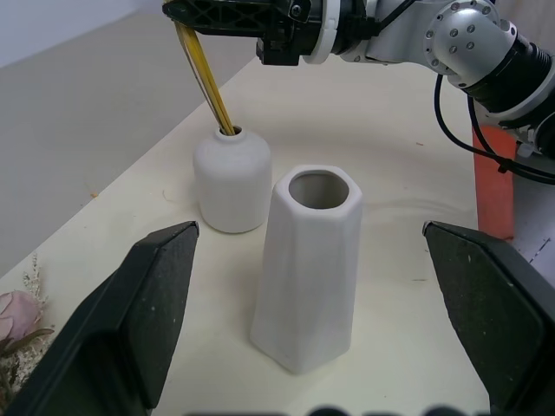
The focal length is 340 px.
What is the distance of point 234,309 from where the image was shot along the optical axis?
10.44 inches

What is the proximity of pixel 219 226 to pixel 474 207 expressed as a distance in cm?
26.2

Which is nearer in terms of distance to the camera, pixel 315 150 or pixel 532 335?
pixel 532 335

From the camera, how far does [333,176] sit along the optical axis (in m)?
0.173

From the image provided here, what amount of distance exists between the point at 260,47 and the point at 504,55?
18.0cm

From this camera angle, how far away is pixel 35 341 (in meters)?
0.229

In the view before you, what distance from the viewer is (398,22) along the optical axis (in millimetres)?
254

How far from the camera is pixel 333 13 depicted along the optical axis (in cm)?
24.0

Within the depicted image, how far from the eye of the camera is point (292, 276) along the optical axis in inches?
7.42

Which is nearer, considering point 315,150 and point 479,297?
point 479,297

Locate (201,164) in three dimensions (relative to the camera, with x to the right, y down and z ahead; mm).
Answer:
(-63, -38, 283)

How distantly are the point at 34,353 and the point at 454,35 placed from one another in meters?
0.366

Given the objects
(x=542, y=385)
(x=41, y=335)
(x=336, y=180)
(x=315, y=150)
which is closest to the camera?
(x=542, y=385)

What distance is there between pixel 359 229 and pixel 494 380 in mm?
115

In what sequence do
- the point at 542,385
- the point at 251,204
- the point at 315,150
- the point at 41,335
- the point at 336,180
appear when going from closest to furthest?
the point at 542,385, the point at 336,180, the point at 41,335, the point at 251,204, the point at 315,150

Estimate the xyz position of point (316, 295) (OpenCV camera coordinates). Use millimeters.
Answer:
(23, 50, 199)

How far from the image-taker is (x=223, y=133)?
281mm

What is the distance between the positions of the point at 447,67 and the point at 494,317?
10.02 inches

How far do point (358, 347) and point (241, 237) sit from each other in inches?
5.45

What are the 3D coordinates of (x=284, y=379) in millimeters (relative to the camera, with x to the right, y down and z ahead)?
(4, 115, 230)

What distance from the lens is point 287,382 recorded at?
228 mm

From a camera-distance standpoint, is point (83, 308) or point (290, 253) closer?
point (83, 308)

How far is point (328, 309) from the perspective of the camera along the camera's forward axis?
20.7 centimetres
